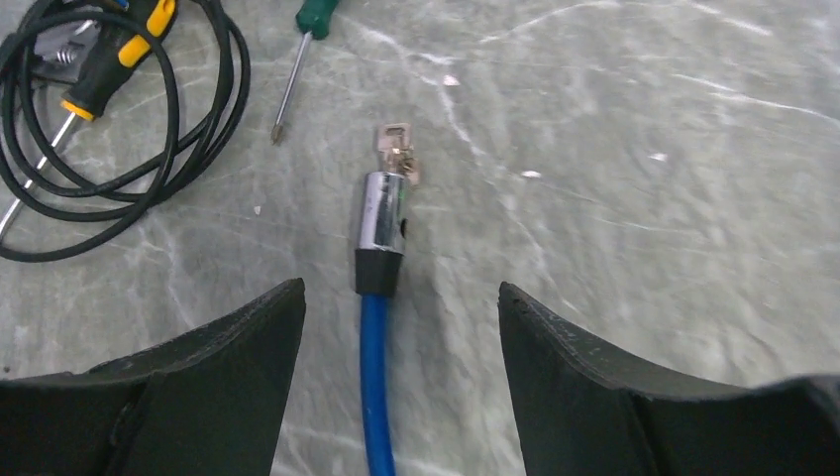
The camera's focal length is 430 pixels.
<question>How far forward of the tool tip is the green-handled screwdriver at pixel column 307, row 25, along the tool axis?</question>
<answer>In the gripper's forward direction, the gap from the tips to the green-handled screwdriver at pixel column 307, row 25 measures 0.185 m.</answer>
<question>Is the target, the green-handled screwdriver at pixel column 307, row 25, left or right of where the fingers are?</question>
<answer>For alignment with the green-handled screwdriver at pixel column 307, row 25, the direction of travel is left.</answer>
<question>I'd like the distance from the camera to the yellow-and-black screwdriver at pixel column 121, row 50.</question>
<answer>By my estimate, the yellow-and-black screwdriver at pixel column 121, row 50 is 0.264 m from the camera.</answer>
<question>The yellow-and-black screwdriver at pixel column 121, row 50 right of the gripper?</question>
<answer>No.</answer>
